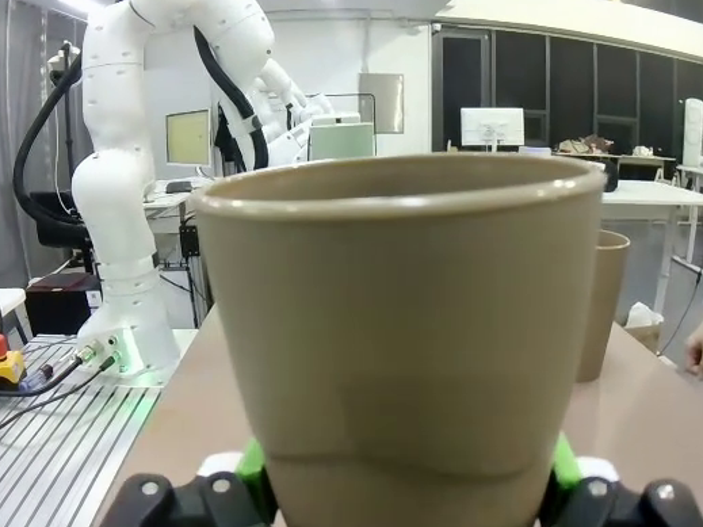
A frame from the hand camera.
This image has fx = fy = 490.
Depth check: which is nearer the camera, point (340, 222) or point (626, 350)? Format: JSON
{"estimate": "point (340, 222)"}

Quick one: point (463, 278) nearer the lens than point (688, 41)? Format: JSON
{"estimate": true}

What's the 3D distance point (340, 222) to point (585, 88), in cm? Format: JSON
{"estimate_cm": 663.2}

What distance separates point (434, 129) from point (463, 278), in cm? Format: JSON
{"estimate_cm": 612.3}

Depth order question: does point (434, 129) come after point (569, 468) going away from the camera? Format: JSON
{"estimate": true}

